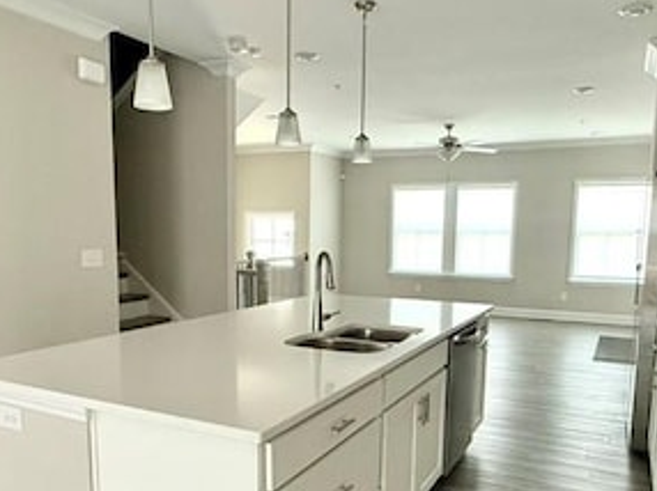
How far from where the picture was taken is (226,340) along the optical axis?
2.47m

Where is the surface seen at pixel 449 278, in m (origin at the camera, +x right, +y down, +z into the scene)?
(1.99, 0.63, 9.84)

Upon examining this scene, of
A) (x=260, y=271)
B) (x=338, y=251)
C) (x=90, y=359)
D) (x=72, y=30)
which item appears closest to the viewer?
(x=90, y=359)

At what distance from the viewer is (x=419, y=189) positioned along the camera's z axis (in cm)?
1006

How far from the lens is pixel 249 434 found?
139 cm

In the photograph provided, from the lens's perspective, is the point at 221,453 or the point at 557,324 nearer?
the point at 221,453

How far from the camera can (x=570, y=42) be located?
4.29 meters

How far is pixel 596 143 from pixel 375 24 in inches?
233

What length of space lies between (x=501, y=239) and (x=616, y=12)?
604cm

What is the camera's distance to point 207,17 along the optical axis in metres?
3.91

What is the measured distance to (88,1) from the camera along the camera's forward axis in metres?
3.65

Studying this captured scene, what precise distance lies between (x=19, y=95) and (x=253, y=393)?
2766 mm

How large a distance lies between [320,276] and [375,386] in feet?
2.63

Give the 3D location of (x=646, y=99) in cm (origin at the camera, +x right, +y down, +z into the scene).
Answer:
(309, -136, 600)

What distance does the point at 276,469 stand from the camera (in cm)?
148

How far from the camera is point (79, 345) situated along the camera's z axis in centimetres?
231

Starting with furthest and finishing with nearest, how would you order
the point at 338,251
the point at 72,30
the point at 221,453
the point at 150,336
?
1. the point at 338,251
2. the point at 72,30
3. the point at 150,336
4. the point at 221,453

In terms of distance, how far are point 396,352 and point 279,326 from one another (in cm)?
73

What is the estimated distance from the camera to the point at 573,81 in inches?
212

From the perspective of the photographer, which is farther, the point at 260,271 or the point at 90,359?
the point at 260,271

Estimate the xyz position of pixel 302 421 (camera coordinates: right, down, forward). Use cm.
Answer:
(-7, 49, 158)

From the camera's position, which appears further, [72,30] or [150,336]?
[72,30]

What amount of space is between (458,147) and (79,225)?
442 cm
